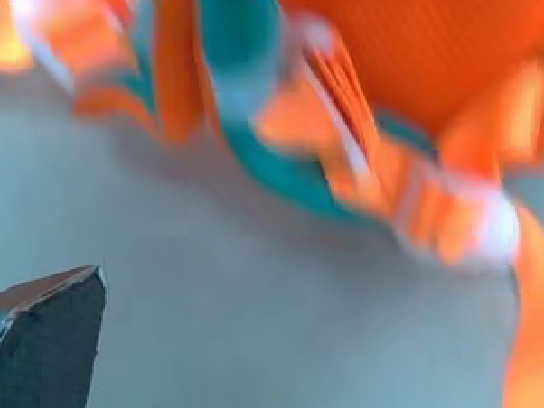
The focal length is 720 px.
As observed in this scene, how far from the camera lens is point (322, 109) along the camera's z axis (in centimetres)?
16.8

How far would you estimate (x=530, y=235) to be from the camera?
22.1 cm

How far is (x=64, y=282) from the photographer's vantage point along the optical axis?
93 millimetres

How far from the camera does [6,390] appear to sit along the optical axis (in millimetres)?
73

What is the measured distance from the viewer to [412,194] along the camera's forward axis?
7.52 inches

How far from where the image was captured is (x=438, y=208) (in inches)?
7.48
